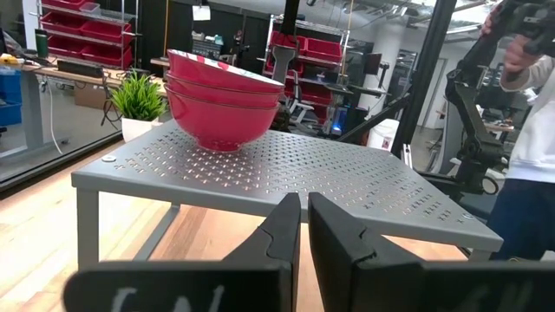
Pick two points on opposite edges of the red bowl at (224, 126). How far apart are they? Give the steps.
Physical span ≈ 8.9 cm
Edge pixels: (172, 114), (266, 130)
Span in the image = √((266 - 172)² + (130 - 114)²) = 95 px
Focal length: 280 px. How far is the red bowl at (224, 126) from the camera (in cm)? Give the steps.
Depth = focal length · physical span / span in the image = 280 · 8.9 / 95 = 26.2 cm
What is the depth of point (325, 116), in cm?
364.1
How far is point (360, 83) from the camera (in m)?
3.556
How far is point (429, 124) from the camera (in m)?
3.675
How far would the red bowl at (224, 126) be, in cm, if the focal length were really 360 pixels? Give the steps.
Depth = focal length · physical span / span in the image = 360 · 8.9 / 95 = 33.7 cm
